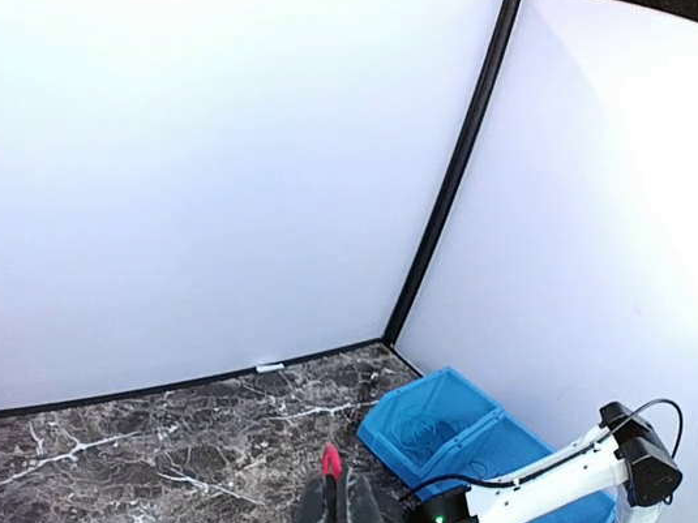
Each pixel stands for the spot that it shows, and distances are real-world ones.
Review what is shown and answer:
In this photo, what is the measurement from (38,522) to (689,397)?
107.3cm

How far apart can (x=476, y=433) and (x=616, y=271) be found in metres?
0.403

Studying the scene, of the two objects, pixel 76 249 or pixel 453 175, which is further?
pixel 453 175

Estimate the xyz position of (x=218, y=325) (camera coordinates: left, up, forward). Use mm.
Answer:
(241, -119, 800)

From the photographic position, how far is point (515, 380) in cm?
93.2

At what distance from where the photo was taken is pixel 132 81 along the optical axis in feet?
1.637

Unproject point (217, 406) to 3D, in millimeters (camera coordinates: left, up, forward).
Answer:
(236, -263, 758)

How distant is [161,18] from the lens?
47.9cm

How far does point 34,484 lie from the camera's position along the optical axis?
0.473 meters

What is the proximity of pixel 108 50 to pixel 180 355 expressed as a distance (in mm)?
538

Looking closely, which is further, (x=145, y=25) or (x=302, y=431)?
(x=302, y=431)

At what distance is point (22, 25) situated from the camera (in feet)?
1.216

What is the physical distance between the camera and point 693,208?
63.2 cm

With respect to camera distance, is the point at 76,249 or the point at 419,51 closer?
the point at 76,249

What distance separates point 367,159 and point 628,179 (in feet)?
1.666

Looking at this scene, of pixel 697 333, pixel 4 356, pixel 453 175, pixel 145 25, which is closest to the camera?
pixel 145 25

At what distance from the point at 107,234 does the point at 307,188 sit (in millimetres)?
350

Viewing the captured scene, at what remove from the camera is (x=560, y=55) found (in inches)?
31.36

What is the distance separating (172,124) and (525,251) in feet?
2.386

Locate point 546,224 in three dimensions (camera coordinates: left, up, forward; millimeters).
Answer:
(-409, 74, 868)

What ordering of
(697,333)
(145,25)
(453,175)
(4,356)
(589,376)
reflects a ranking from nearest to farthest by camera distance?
(145,25) → (4,356) → (697,333) → (589,376) → (453,175)

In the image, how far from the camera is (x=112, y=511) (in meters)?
0.496

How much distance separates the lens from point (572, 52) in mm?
775
